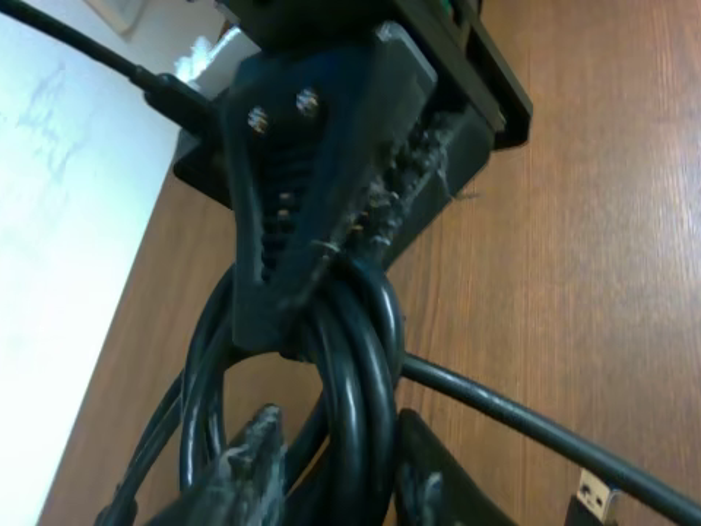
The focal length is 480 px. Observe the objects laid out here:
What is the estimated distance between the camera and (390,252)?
0.406 feet

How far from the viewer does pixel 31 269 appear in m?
0.51

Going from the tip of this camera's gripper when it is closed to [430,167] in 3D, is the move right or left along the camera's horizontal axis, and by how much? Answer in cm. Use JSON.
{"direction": "right", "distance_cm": 2.2}

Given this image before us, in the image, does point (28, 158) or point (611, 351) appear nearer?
point (611, 351)

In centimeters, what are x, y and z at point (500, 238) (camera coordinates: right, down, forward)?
(12.7, -2.1, 40.4)

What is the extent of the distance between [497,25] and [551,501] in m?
0.47

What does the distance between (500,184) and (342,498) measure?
384mm

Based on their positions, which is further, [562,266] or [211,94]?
[562,266]

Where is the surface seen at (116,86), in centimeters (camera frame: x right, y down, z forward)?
(-31.1, -23.4, 62.4)

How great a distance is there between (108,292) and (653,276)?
581 millimetres

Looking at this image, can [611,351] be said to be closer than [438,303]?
Yes

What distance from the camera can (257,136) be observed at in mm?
131

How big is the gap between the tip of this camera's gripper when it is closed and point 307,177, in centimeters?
6.1

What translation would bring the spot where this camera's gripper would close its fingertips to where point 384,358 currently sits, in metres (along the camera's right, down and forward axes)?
(0.009, -0.014, 0.003)

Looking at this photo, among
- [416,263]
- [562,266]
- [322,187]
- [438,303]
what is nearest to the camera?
[322,187]

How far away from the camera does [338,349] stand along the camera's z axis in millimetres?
98

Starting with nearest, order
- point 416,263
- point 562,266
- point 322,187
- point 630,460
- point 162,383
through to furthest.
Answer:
1. point 322,187
2. point 630,460
3. point 562,266
4. point 416,263
5. point 162,383

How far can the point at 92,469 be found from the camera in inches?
19.55

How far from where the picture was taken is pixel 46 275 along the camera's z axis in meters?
0.53

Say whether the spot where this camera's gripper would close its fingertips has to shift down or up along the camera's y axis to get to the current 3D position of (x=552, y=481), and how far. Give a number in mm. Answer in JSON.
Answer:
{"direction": "down", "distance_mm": 109}

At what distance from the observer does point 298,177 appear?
122mm

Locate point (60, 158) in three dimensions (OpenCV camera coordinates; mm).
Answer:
(-341, -123, 551)

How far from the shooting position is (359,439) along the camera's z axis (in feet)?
0.29

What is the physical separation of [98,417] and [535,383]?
1.526 ft

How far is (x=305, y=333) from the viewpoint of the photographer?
0.348ft

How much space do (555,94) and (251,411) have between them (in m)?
0.41

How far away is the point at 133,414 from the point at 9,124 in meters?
0.34
